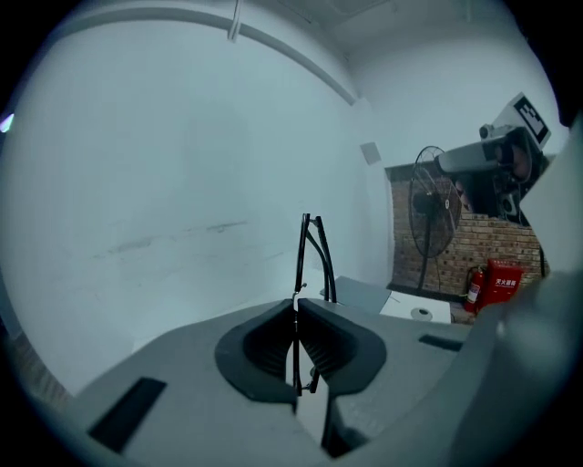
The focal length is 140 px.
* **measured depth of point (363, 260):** 125.4 centimetres.
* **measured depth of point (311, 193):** 71.4 centimetres.
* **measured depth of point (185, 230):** 35.3 centimetres.
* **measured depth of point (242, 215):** 47.5 centimetres.
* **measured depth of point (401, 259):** 137.5 centimetres.
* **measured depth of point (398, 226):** 135.0 centimetres.
